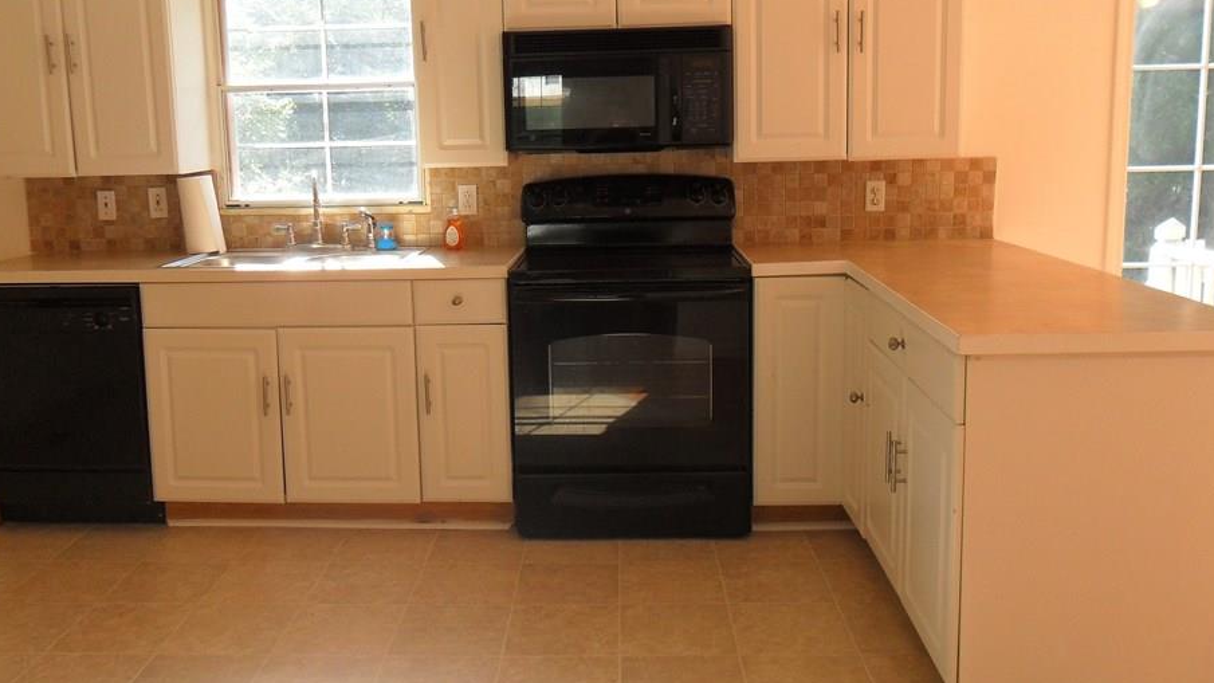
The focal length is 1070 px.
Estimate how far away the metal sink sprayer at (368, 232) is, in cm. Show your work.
Edge pixels: (365, 208), (374, 250)
Actual size ≈ 15.8 cm
Size in the image = √((374 − 365)² + (250 − 208)²) = 43 px
Depth = focal length × actual size / size in the image = 1070 × 15.8 / 43 = 393.2 cm
